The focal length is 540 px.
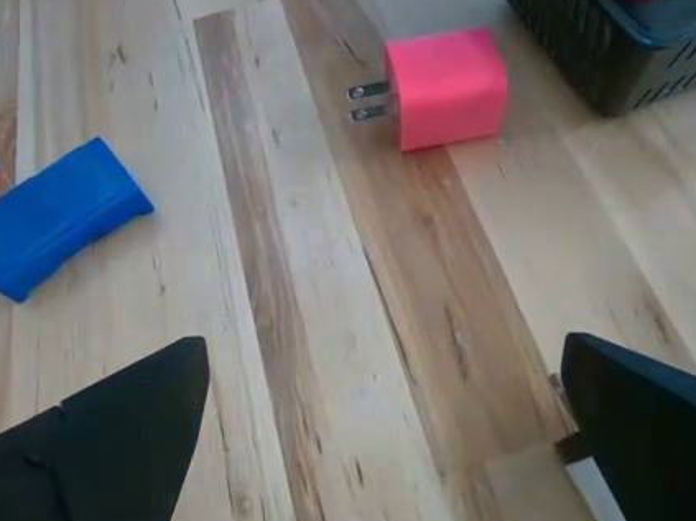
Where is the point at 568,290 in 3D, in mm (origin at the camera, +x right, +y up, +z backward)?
(75, -10, -181)

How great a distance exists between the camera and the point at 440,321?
0.181m

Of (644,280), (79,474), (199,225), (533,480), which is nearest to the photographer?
(79,474)

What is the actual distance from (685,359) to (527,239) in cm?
6.2

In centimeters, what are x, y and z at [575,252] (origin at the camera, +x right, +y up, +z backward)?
(8.0, 0.3, -18.7)

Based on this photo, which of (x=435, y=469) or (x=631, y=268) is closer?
(x=435, y=469)

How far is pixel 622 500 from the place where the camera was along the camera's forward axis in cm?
8.8

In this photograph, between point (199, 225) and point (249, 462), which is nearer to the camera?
point (249, 462)

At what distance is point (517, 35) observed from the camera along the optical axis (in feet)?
0.776

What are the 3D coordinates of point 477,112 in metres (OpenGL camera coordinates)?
(0.047, 0.054, -0.194)

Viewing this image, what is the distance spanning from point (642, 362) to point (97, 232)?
0.609 feet

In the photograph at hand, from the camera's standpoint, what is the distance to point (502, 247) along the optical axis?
191mm

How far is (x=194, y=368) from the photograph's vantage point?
3.82 inches

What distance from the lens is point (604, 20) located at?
17.2 centimetres

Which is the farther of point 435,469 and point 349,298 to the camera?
point 349,298

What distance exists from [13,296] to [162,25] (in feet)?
0.494

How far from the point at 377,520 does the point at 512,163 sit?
0.137 meters

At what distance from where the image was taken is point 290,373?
178 mm

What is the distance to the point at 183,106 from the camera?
0.237m

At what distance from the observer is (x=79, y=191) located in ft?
0.655

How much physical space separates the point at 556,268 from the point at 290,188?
10.4 centimetres

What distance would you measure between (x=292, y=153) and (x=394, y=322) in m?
0.084

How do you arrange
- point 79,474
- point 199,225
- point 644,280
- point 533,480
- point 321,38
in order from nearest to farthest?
point 79,474 < point 533,480 < point 644,280 < point 199,225 < point 321,38
